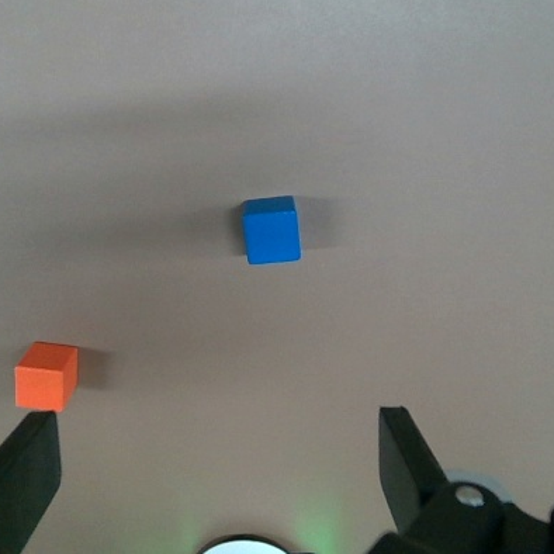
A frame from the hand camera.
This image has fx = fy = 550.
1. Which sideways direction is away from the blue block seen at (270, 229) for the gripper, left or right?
Left.
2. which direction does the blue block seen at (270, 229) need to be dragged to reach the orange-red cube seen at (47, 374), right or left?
Left.
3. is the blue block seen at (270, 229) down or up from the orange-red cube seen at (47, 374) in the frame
Up.
